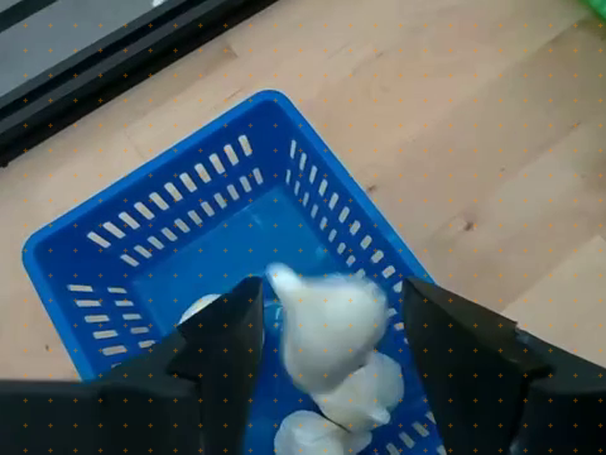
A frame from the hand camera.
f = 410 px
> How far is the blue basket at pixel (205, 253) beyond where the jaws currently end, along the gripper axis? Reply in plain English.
Measured along the approach axis, the fingertips are short of the blue basket at pixel (205, 253) by 3.4 inches.
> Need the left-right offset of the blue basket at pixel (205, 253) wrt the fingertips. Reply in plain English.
Seen from the wrist camera, the blue basket at pixel (205, 253) is offset from the fingertips by 2.2 inches left.
